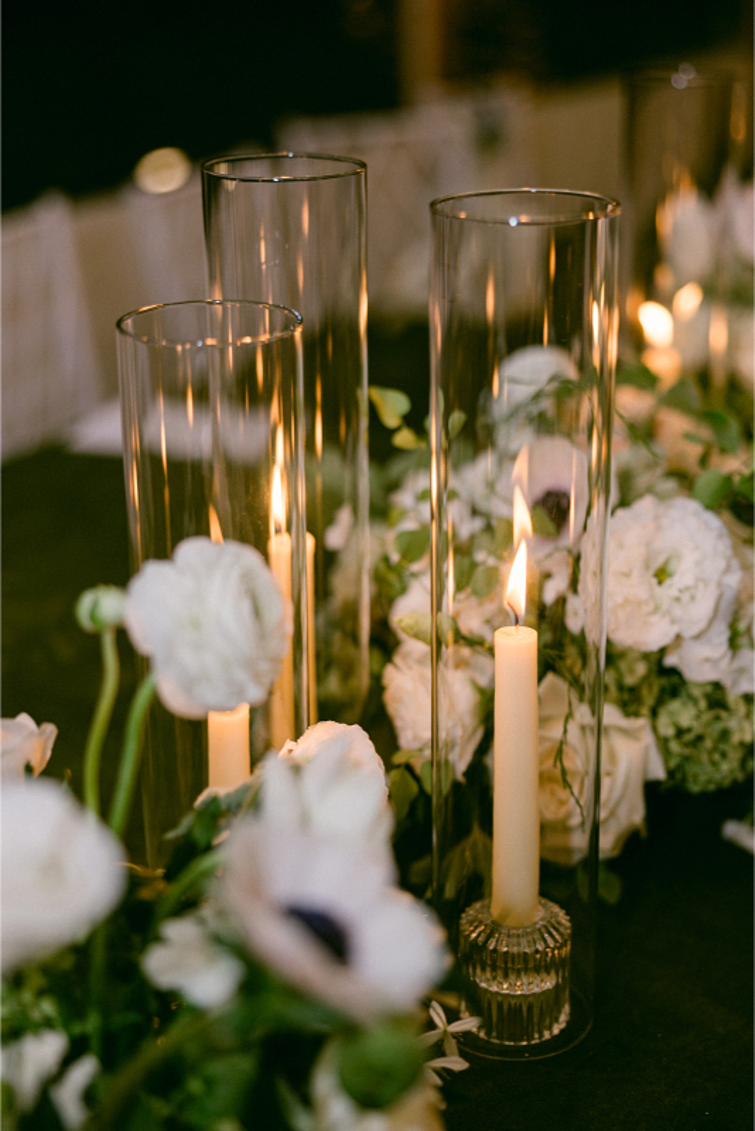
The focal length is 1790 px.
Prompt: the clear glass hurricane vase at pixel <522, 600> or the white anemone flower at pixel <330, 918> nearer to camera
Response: white anemone flower

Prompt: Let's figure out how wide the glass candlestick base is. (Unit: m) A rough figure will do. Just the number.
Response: 0.05

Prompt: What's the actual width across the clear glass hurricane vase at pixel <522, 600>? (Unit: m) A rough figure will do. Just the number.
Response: 0.07

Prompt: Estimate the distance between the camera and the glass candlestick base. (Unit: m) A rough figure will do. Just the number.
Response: 0.81

